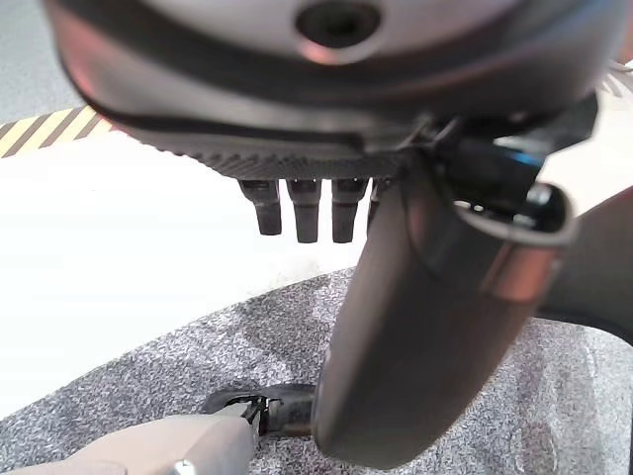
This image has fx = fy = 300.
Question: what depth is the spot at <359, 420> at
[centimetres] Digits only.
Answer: 8.2

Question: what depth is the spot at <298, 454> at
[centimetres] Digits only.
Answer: 42.4

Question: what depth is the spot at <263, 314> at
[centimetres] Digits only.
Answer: 46.8

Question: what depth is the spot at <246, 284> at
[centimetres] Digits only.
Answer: 47.9

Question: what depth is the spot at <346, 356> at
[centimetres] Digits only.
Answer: 8.1

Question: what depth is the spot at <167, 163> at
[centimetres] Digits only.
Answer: 53.4

